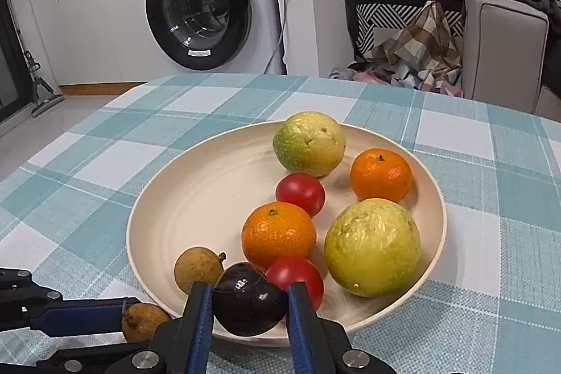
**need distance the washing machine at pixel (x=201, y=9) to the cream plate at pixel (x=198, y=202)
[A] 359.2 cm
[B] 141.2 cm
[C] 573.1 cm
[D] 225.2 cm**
[B] 141.2 cm

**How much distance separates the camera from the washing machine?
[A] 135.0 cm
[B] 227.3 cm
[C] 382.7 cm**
[A] 135.0 cm

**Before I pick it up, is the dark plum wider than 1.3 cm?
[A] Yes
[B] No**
[A] Yes

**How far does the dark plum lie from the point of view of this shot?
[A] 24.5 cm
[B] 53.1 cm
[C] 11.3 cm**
[C] 11.3 cm

